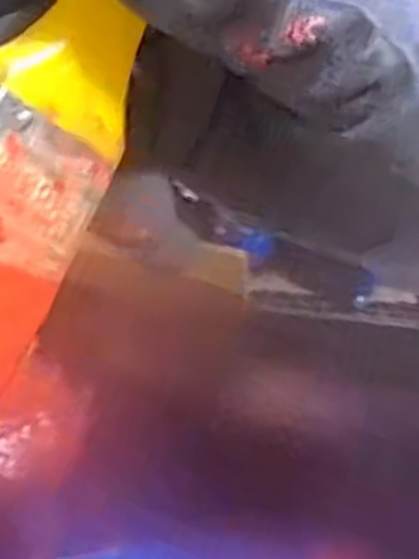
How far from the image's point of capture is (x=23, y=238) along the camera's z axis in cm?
15.4

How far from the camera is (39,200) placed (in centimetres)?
15.4

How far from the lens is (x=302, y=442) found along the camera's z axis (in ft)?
2.570

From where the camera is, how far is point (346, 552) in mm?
748

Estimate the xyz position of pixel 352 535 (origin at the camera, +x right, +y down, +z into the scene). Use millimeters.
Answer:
(114, 206, 754)

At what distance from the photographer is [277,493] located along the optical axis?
30.15 inches

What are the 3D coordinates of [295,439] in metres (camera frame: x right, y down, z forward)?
(0.072, 0.135, 0.782)

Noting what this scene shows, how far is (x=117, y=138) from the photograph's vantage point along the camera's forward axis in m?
0.165

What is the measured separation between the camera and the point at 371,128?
0.592 feet

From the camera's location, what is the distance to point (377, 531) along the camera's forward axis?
75.9 cm

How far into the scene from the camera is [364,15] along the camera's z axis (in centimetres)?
17.0

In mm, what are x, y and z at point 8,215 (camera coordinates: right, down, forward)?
(-35, -11, 151)
